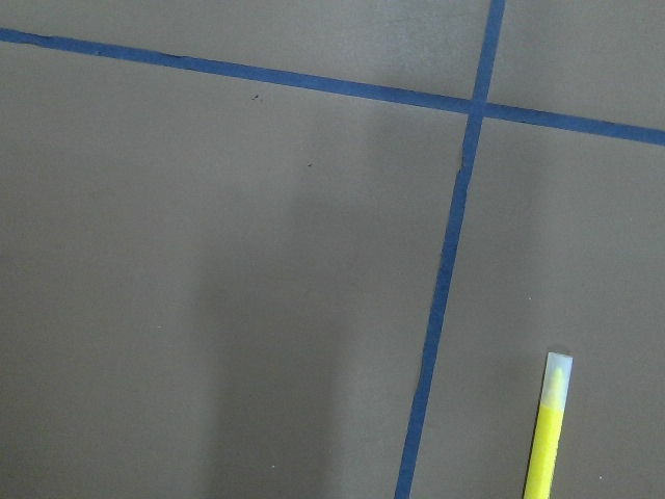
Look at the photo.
Operator: Say how far the surface at (157,349) is from the yellow pen at (547,426). Give it in centimetres.
Robot: 28.1 cm
Operator: What is the distance between the surface at (538,163) and the surface at (174,20), measured point to point in centimetres?
Robot: 28.7 cm
Operator: how far the surface at (262,254) from the surface at (155,376)
Give it in centimetres.
Robot: 12.1 cm
Operator: How far does the yellow pen at (547,426) lie from the point of view of this shot in centimetres?
Robot: 32.8 cm
Operator: How far is the surface at (155,376) from me, looking through this camera in centimetres?
Robot: 35.5 cm
Operator: So how far away from us is the surface at (174,20) in this picture in centimetres?
Robot: 36.0 cm
